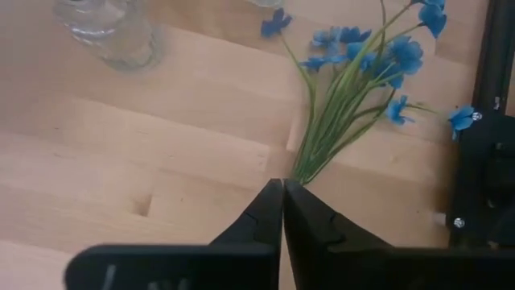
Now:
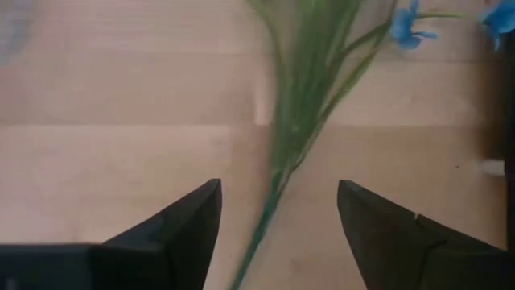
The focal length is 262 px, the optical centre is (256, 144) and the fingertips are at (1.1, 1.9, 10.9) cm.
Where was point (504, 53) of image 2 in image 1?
[458, 143]
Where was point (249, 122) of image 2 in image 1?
[283, 146]
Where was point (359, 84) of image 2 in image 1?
[360, 139]
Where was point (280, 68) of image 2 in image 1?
[311, 116]
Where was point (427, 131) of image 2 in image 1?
[401, 183]
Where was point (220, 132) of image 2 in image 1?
[262, 148]
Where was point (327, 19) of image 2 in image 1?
[347, 93]
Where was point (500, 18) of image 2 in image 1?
[458, 120]
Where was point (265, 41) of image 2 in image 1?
[305, 99]
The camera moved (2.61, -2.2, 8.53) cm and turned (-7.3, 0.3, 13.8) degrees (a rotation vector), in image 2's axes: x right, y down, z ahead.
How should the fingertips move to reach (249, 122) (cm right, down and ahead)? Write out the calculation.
Match in image 1: (283, 146)
Lens distortion: small
Without the rotation = (283, 146) rotated by (7.3, -0.3, -13.8) degrees = (278, 106)
Parallax in x = 278 − 249 = 29 px
Pixels from centre = 278 − 256 = 22 px
Depth = (focal length × move right − pixels from centre × move ahead) ÷ parallax = (262 × 2.61 − 22 × 8.53) ÷ 29 = (683.82 − 187.66) ÷ 29 = 496.16 ÷ 29 = 17.1 cm
Right of the camera = (x − centre x) × depth ÷ focal length = (249 − 256) × 17.1 ÷ 262 = -0.5 cm
Down from the camera = (y − centre y) × depth ÷ focal length = (122 − 144) × 17.1 ÷ 262 = -1.4 cm
Offset = (right, down, depth) − fingertips = (-0.5, -1.4, 17.1) − (1.1, 1.9, 10.9) = (-1.6, -3.3, 6.2) cm
Between the fingers? no
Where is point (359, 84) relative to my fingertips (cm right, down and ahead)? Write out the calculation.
Match in image 1: (360, 139)
Lens distortion: small
Without the rotation = (360, 139) rotated by (7.3, -0.3, -13.8) degrees = (352, 81)
Parallax in x = 352 − 359 = -7 px, too small to triangulate
Estimated depth ≈ 18.7 cm
Right of the camera = (x − centre x) × depth ÷ focal length = (359 − 256) × 18.7 ÷ 262 = 7.4 cm
Down from the camera = (y − centre y) × depth ÷ focal length = (84 − 144) × 18.7 ÷ 262 = -4.3 cm
Offset = (right, down, depth) − fingertips = (7.4, -4.3, 18.7) − (1.1, 1.9, 10.9) = (6.3, -6.2, 7.8) cm
Between the fingers? no
